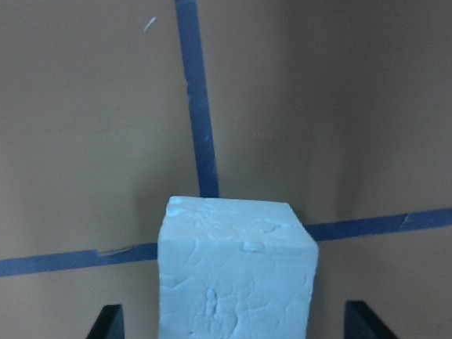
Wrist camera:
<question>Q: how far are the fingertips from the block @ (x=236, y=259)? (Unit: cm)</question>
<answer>about 3.9 cm</answer>
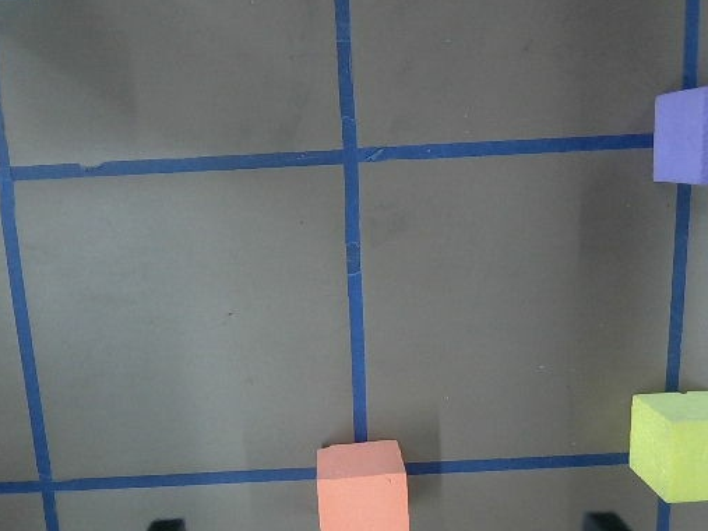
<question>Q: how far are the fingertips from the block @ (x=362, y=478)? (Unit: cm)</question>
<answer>about 28.0 cm</answer>
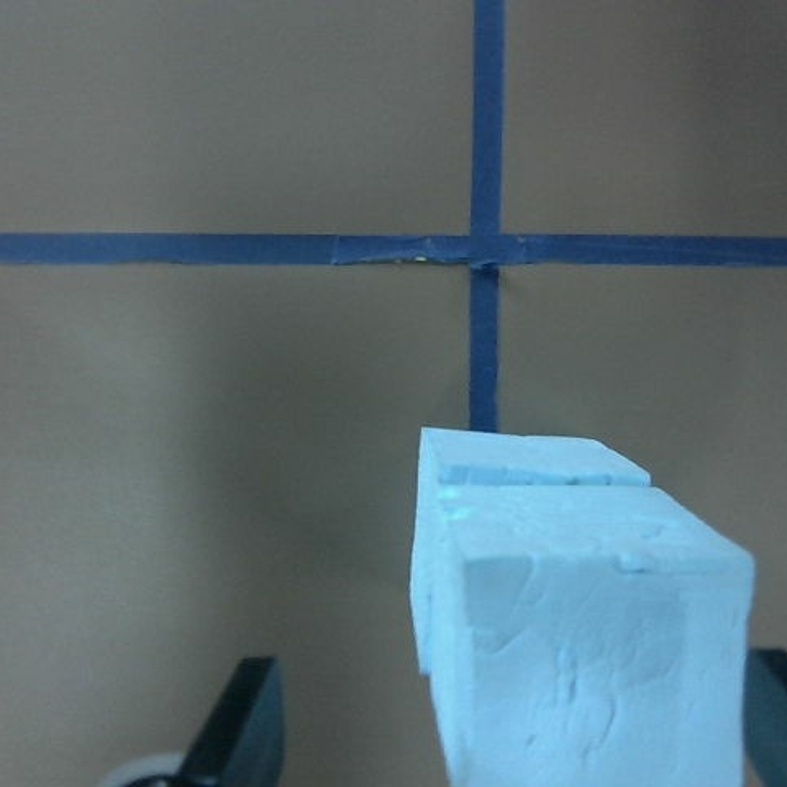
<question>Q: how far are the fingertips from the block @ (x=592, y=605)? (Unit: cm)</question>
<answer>about 2.7 cm</answer>
